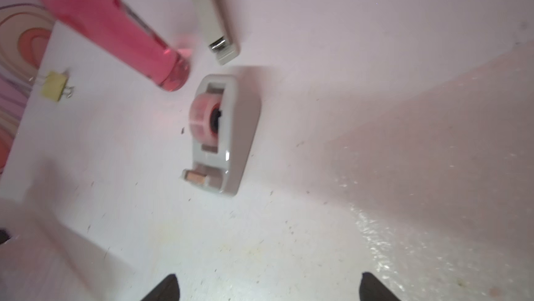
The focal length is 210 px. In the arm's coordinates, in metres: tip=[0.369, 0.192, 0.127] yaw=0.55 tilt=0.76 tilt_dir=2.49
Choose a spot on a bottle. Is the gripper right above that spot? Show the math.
Bottle: pixel (83, 4)
Where the gripper would land: (311, 252)
Offset right in the image: about -0.169 m
Offset up in the image: about 0.194 m
Image right, in the arm's axes = (cos(yaw), sin(yaw)) = (cos(0.55), sin(0.55)) = (0.853, 0.523)
Image up, in the arm's axes = (-sin(yaw), cos(yaw)) = (-0.523, 0.853)
Move = offset right * image right + offset up * image up = -0.169 * (0.853, 0.523) + 0.194 * (-0.523, 0.853) = (-0.246, 0.077) m
Goal = tip + move = (0.369, 0.192) + (-0.246, 0.077) = (0.123, 0.269) m
Length of the move = sqrt((-0.246)^2 + 0.077^2) = 0.258 m
Lined up (within 0.02 m)? 0.258 >= 0.02, so no
